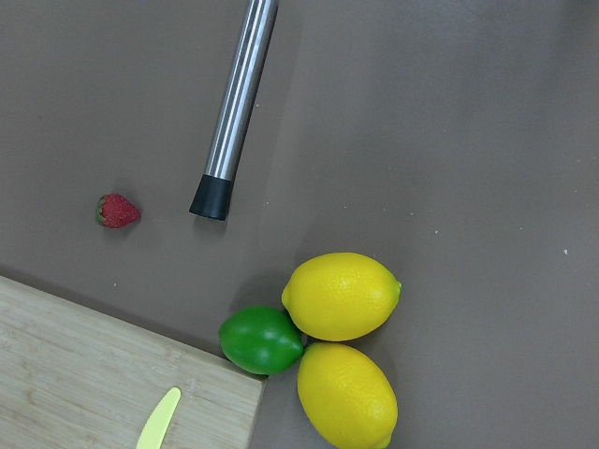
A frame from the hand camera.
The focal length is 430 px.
### Say how far the spot at pixel (500, 319) is from the spot at pixel (435, 327).
a. 2.6 centimeters
b. 1.3 centimeters
c. 0.7 centimeters
d. 5.0 centimeters
d. 5.0 centimeters

### How far are the spot at pixel (127, 14) and the spot at pixel (511, 402) from each other?
a. 48.4 centimeters
b. 21.7 centimeters
c. 32.4 centimeters
a. 48.4 centimeters

### Is it the spot at pixel (490, 336) or the spot at pixel (127, 14) that's closer to the camera?
a. the spot at pixel (490, 336)
b. the spot at pixel (127, 14)
a. the spot at pixel (490, 336)

### What distance separates the spot at pixel (538, 129) from the spot at pixel (490, 336)?
a. 9.1 centimeters
b. 31.0 centimeters
c. 16.8 centimeters
c. 16.8 centimeters

### Which would the camera see as farther away: the spot at pixel (511, 402) or the spot at pixel (143, 299)?
a. the spot at pixel (143, 299)
b. the spot at pixel (511, 402)
a. the spot at pixel (143, 299)

### Along the viewing direction, how far away is the spot at pixel (500, 319)?
a. 34.5 centimeters
b. 19.6 centimeters
a. 34.5 centimeters

